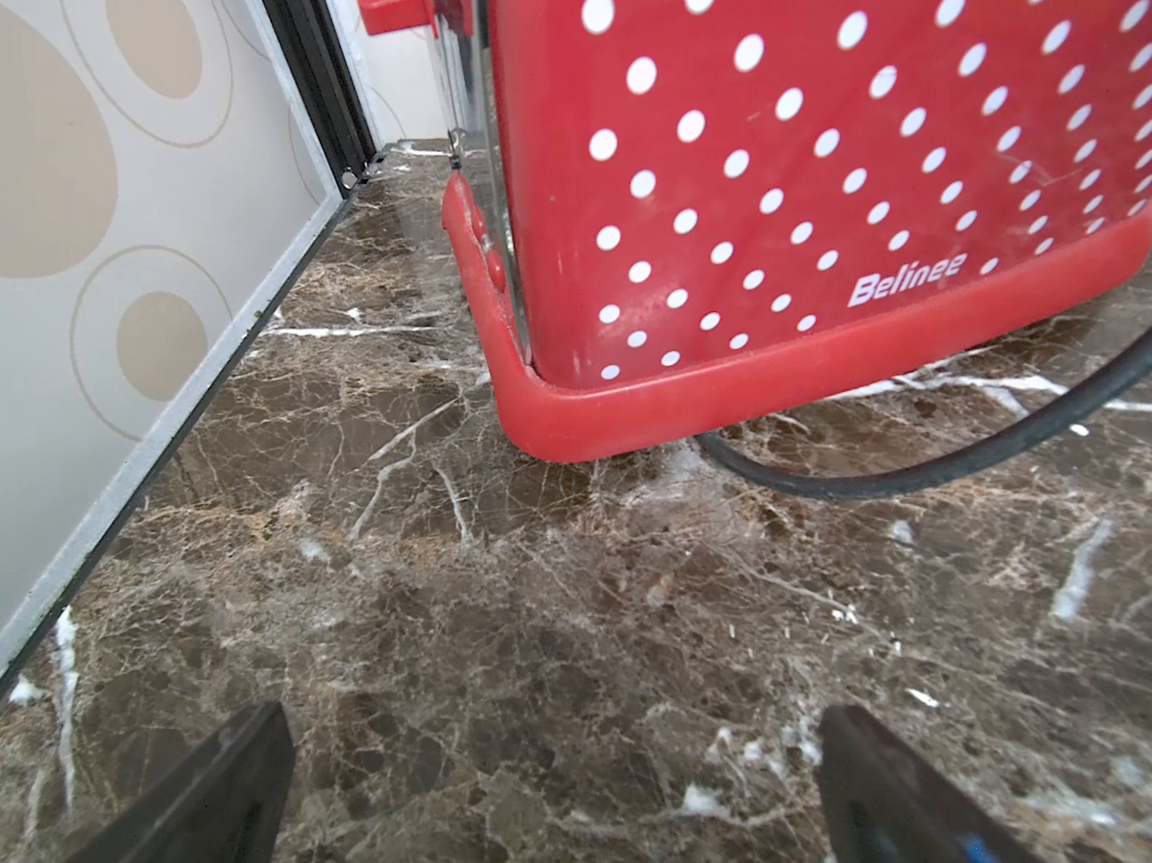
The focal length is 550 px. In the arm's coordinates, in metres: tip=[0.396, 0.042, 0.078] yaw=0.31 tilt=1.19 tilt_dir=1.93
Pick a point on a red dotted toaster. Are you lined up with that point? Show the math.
Red dotted toaster: pixel (811, 153)
Going straight down, the gripper lands at: (580, 802)
Gap right in the image ~ 0.070 m
Gap up in the image ~ 0.113 m
Image right, in the arm's axes = (cos(yaw), sin(yaw)) = (cos(0.31), sin(0.31)) = (0.952, 0.305)
Image up, in the arm's axes = (-sin(yaw), cos(yaw)) = (-0.305, 0.952)
Move = gap right * image right + gap up * image up = 0.070 * (0.952, 0.305) + 0.113 * (-0.305, 0.952) = (0.032, 0.129) m
Target = tip + move = (0.396, 0.042) + (0.032, 0.129) = (0.428, 0.171) m
Distance to move = sqrt(0.032**2 + 0.129**2) = 0.133 m
Lined up (within 0.02 m)? 0.133 >= 0.02, so no
